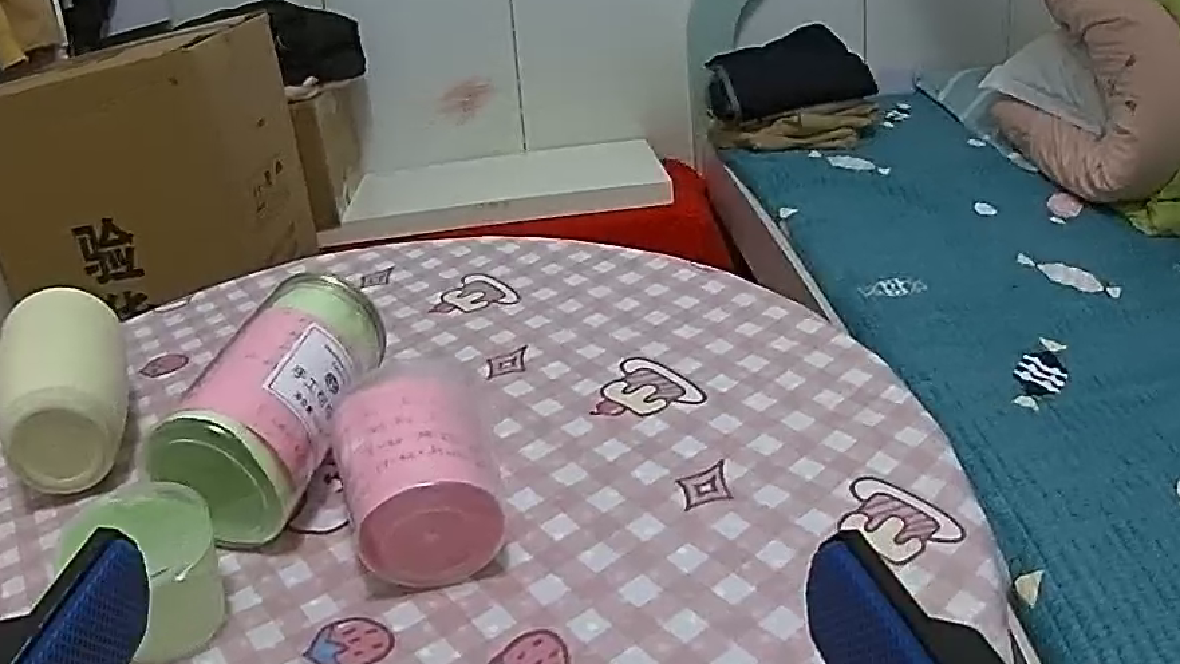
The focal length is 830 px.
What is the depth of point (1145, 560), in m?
0.518
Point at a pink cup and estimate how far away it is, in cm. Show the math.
Position in the image: (407, 437)
Edges: (393, 363), (446, 585)
Size in pixels = √((446 − 393)² + (585 − 363)²) = 228 px
Real size ≈ 9.0 cm
Depth = focal length × real size / size in pixels = 830 × 9.0 / 228 = 32.8 cm
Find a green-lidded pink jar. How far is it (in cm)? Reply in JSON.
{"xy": [244, 437], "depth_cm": 31.3}
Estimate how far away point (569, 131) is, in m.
1.782
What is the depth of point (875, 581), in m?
0.090
